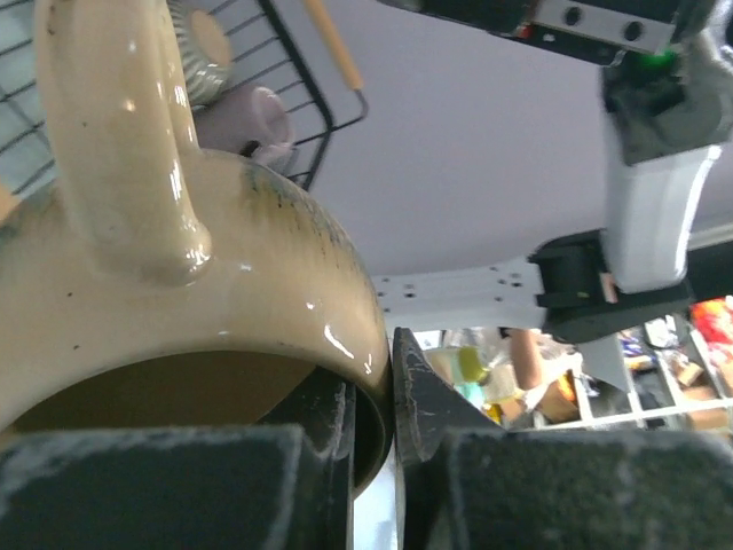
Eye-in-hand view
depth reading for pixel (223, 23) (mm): 554
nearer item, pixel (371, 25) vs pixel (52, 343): pixel (52, 343)
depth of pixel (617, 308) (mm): 423
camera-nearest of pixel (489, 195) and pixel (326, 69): pixel (326, 69)
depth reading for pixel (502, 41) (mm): 612
